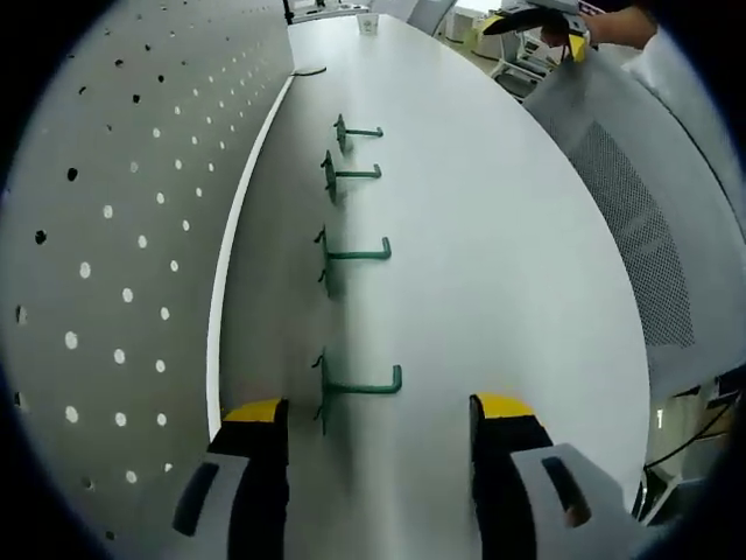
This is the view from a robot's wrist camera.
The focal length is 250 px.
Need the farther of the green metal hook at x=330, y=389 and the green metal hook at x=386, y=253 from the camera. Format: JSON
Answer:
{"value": "green metal hook at x=386, y=253"}
